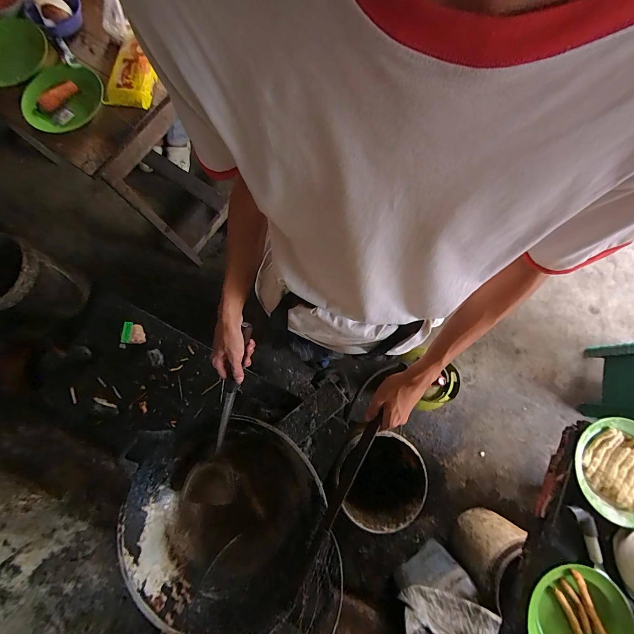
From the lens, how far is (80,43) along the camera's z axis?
85.8 cm

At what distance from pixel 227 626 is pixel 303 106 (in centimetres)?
86.5

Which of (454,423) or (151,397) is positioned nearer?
(151,397)

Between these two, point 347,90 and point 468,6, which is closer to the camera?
point 468,6

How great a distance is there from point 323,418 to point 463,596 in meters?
0.813

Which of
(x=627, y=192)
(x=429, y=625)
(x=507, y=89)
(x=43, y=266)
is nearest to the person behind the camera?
(x=507, y=89)

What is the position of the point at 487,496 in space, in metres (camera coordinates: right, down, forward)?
(0.781, 0.822, 1.411)

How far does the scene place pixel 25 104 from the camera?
78.8cm

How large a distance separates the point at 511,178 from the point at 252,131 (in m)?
0.197

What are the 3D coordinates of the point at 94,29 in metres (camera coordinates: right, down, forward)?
(-0.638, -0.826, 0.887)

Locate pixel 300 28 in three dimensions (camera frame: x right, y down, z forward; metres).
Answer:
(-0.009, -0.158, 0.169)

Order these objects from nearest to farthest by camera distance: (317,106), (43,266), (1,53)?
(317,106) → (1,53) → (43,266)

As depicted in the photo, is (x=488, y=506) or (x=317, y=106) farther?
(x=488, y=506)

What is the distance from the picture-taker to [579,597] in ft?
2.090

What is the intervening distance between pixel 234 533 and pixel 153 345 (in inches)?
23.42

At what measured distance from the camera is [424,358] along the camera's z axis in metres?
0.505

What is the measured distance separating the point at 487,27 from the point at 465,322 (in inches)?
15.02

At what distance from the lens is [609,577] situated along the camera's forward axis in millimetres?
663

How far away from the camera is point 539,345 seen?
1.556 m

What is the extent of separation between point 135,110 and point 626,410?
2.050 m

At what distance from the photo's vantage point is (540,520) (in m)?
0.708

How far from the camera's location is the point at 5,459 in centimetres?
106.3

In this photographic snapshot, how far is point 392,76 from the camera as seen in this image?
6.85 inches
